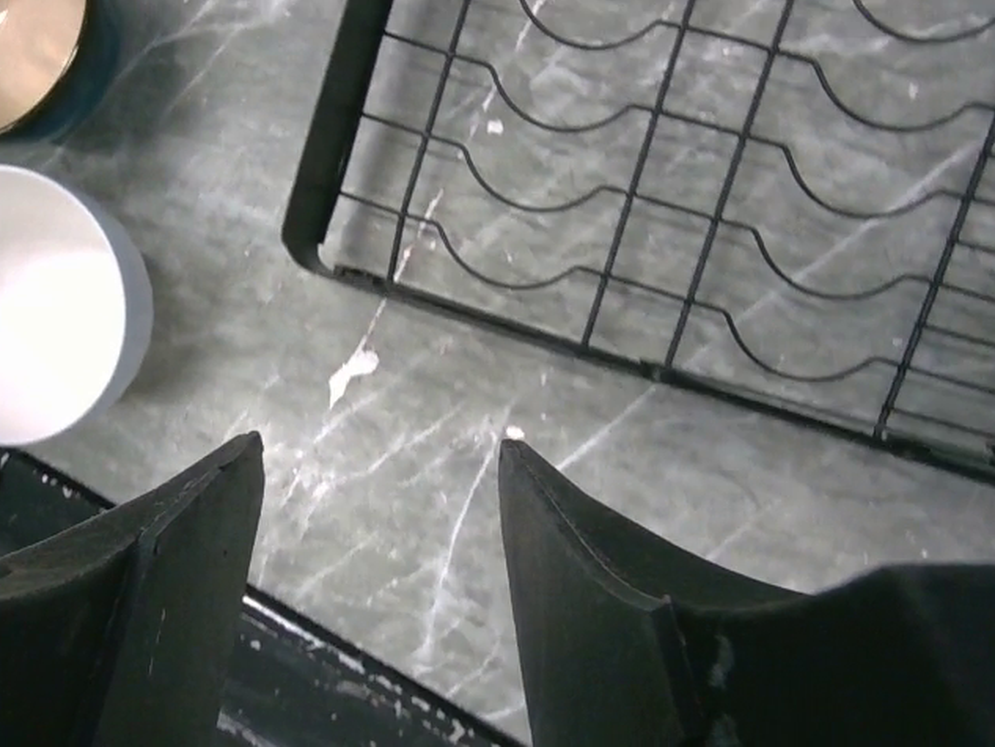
> Would the gripper still be short of the white bowl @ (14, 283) after advancing 10 cm in the direction it points? Write 1 for yes and 0 for no.
1
> Which way is the white bowl, left or right of the gripper jaws? Tell me briefly.
Left, judging by the image.
